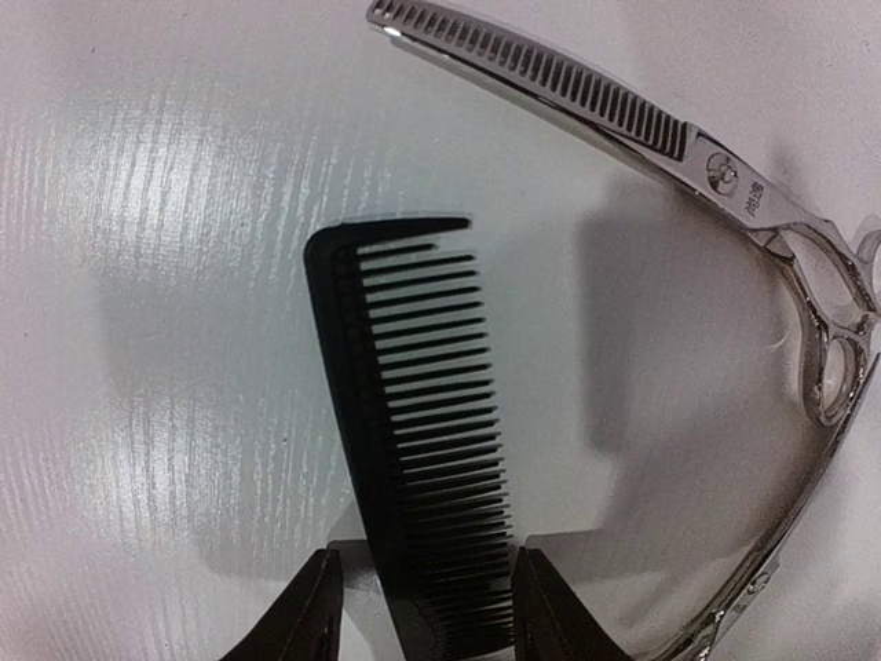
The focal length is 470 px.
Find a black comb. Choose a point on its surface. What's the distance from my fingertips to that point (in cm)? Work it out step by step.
Where the fingertips would meet: at (430, 570), depth ≈ 9.4 cm
Black comb: at (395, 303), depth ≈ 8.0 cm
Ahead = object depth − fingertip depth = 8.0 − 9.4 = -1.4 cm
Right of the fingertips ≈ -0.6 cm
Down from the fingertips ≈ -5.7 cm
Distance = √(ahead² + right² + down²) = √((-1.4)² + (-0.6)² + (-5.7)²) = 5.9 cm
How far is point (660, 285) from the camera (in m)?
0.082
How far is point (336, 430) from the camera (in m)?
0.085
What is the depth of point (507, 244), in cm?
7.9
